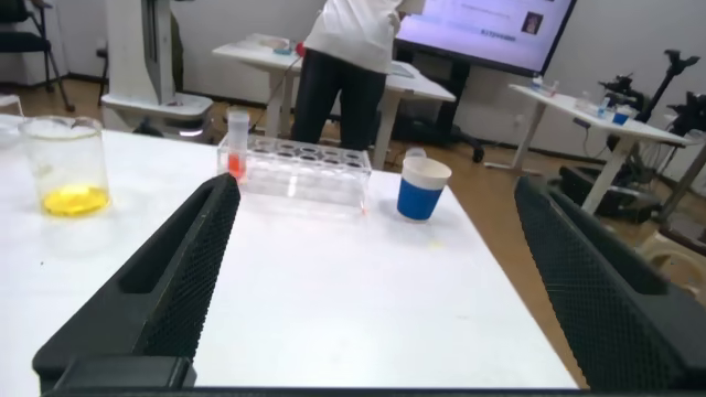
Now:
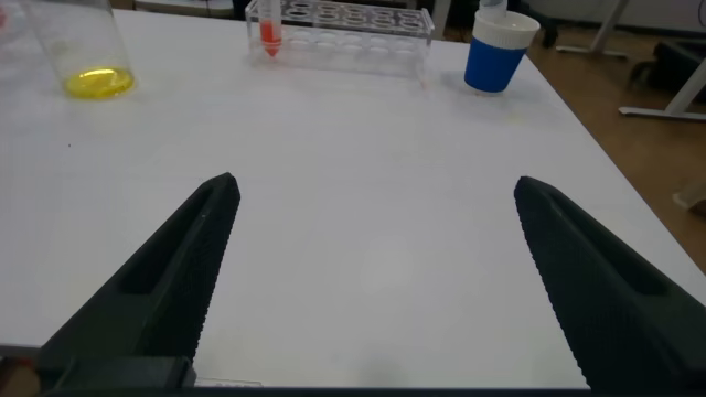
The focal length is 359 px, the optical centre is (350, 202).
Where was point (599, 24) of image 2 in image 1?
[516, 147]
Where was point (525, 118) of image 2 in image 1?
[445, 243]
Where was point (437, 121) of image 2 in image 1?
[373, 245]
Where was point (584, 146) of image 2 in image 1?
[490, 268]
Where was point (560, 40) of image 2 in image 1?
[487, 157]
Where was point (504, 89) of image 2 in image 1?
[428, 218]
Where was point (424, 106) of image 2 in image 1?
[363, 231]
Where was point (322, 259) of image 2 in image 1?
[271, 374]
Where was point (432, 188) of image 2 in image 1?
[367, 306]
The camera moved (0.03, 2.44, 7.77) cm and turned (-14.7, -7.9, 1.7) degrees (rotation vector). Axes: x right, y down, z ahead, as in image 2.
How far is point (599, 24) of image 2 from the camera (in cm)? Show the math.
Match in image 1: (516, 147)
Lens distortion: small
With the camera's turn undone = (516, 147) rotated by (14.7, 7.9, -1.7) degrees = (595, 30)
Disparity in y = 30 - 24 = 6 px, too small to triangulate
Depth by eye ~ 320.2 cm
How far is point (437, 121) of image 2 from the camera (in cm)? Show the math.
Match in image 1: (373, 245)
Lens distortion: small
With the camera's turn undone = (373, 245) rotated by (14.7, 7.9, -1.7) degrees = (424, 151)
Disparity in y = 151 - 121 = 30 px
Pixels from centre = 151 - 202 = -51 px
Depth = (focal length * move down - pixels from centre * move ahead) / disparity = (359 * 2.44 - (-51) * 7.77) / 30 = (875.96 - (-396.27)) / 30 = 1272.23 / 30 = 42.4 cm
